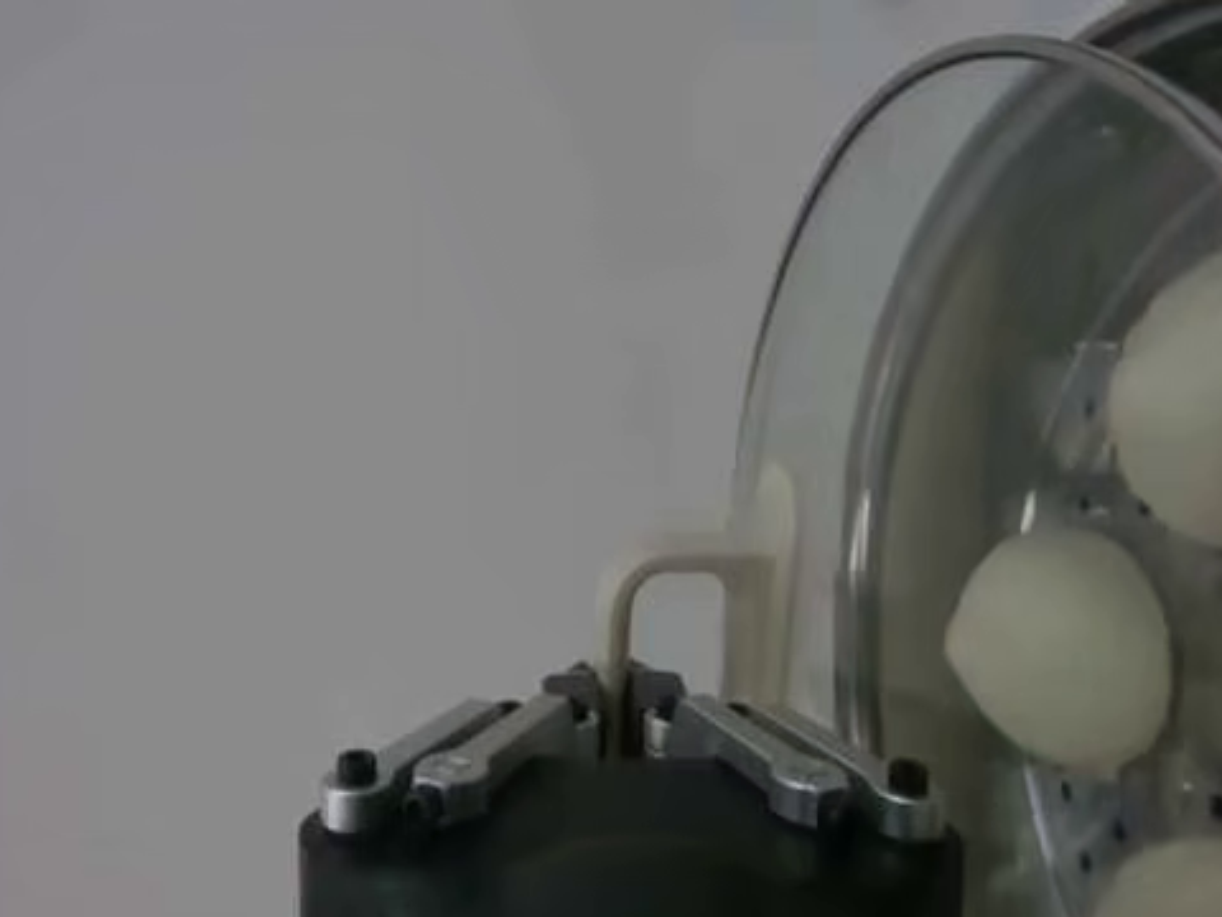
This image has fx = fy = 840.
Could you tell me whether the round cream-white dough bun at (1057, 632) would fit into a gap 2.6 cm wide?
no
